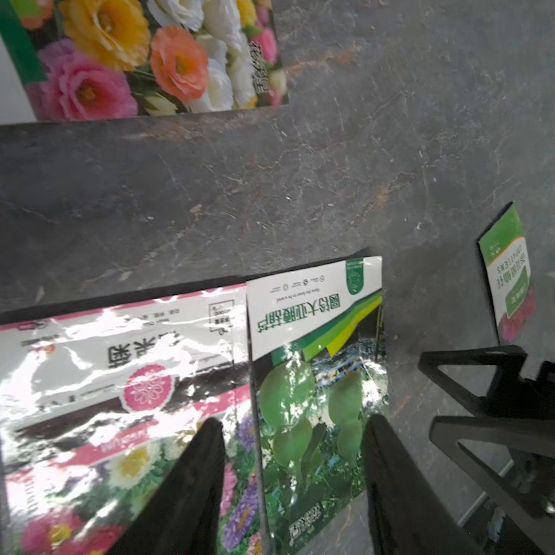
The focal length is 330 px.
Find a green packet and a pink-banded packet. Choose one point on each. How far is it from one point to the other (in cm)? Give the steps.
Green packet: pixel (314, 308), depth: about 22.5 cm
Pink-banded packet: pixel (110, 381), depth: about 15.4 cm
Difference across the image: about 10.4 cm
Depth difference = 22.5 - 15.4 = 7.1 cm
Straight-line distance = sqrt(difference across the image^2 + depth difference^2) = sqrt(10.4^2 + 7.1^2) = 12.6 cm
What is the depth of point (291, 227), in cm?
21.4
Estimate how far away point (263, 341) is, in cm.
20.2
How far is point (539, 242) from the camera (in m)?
0.46
